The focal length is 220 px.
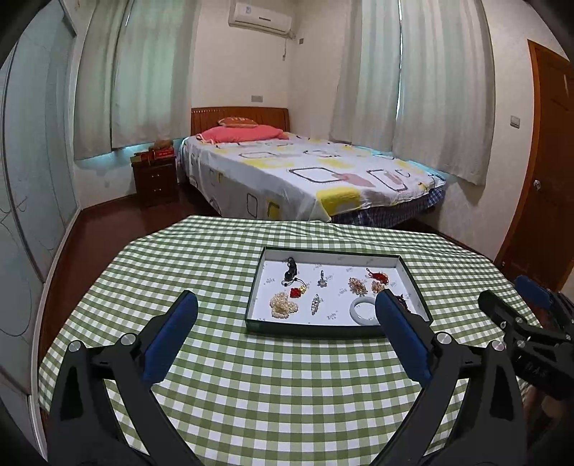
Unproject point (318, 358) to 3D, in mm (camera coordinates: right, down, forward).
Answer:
(48, 196, 298)

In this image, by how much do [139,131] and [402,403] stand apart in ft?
8.576

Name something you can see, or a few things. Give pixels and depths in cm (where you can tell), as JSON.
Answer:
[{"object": "black pendant", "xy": [290, 272], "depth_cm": 45.7}, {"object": "white bangle", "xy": [362, 308]}, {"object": "shallow dark-green tray", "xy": [323, 330], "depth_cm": 32.1}, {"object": "bed", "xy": [305, 172], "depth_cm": 98.0}, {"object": "dark nightstand", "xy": [156, 179], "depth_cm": 185.7}, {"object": "green checked tablecloth", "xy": [273, 394], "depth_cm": 24.2}]

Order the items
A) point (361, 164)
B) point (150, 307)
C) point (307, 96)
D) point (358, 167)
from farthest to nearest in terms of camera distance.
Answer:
point (307, 96)
point (361, 164)
point (358, 167)
point (150, 307)

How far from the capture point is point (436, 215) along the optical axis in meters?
1.630

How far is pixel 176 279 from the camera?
43.1cm

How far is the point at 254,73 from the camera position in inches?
90.33

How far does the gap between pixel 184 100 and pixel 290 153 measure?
1481 mm

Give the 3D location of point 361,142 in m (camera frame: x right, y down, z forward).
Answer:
(0.727, -0.869, 1.963)

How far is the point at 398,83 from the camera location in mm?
1477

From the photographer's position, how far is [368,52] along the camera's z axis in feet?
4.956

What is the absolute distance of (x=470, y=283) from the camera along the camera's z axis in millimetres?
446

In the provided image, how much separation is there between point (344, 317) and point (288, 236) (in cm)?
29.5

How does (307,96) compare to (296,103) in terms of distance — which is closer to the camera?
(307,96)

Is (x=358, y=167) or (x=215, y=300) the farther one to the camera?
(x=358, y=167)

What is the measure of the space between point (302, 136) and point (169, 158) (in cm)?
169.0

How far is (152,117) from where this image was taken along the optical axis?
1.769m

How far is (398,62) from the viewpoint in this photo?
1368mm
